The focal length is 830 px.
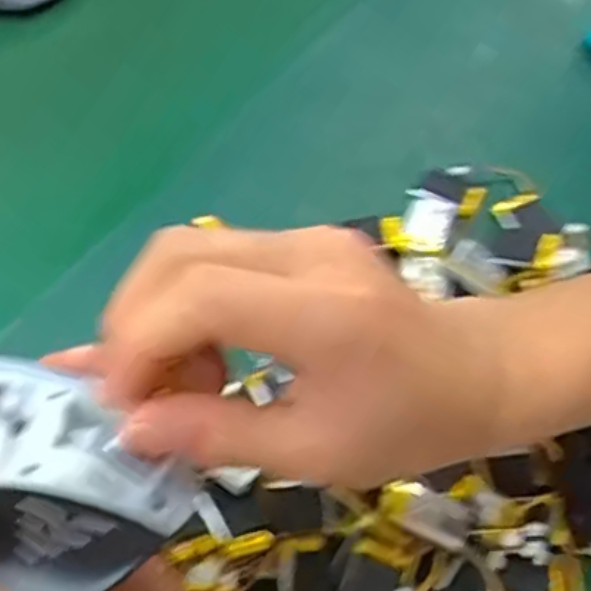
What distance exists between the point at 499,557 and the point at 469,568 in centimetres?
1.3

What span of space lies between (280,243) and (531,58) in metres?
0.332

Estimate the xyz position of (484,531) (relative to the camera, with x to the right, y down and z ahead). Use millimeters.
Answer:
(72, 92, 341)

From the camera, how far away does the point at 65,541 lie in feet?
0.723

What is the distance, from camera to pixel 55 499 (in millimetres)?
217

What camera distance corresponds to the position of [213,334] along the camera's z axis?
0.694 feet

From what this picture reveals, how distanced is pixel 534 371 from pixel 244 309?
114mm

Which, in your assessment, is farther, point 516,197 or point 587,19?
point 587,19

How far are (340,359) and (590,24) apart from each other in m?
0.376

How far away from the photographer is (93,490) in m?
0.223

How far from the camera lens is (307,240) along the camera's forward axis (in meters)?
0.240

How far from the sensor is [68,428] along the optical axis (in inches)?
9.38

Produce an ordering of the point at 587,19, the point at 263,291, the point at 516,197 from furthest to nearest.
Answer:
the point at 587,19
the point at 516,197
the point at 263,291

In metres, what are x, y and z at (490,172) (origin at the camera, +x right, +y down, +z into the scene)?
(0.099, -0.064, 0.454)

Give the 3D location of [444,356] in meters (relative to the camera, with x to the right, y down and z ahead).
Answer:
(0.042, 0.018, 0.249)

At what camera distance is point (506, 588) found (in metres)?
0.348

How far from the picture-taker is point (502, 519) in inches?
13.65

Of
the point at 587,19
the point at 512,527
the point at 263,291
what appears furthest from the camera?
the point at 587,19

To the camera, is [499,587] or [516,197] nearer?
[499,587]

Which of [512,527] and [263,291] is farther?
[512,527]

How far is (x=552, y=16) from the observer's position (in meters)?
0.517
